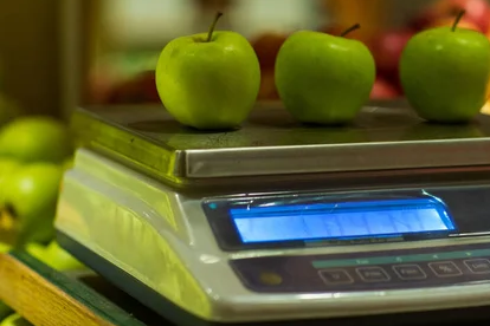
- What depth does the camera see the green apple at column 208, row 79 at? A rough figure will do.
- 112 centimetres.
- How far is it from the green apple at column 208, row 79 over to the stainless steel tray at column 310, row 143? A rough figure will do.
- Around 10 centimetres, point to point.
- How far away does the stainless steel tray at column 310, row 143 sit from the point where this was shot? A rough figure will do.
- 108 centimetres or so.
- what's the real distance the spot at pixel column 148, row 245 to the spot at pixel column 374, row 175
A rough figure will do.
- roughly 16 centimetres
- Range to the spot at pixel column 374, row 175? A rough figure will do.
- Depth: 110 centimetres.
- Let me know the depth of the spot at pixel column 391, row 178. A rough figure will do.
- Looks like 110 centimetres.
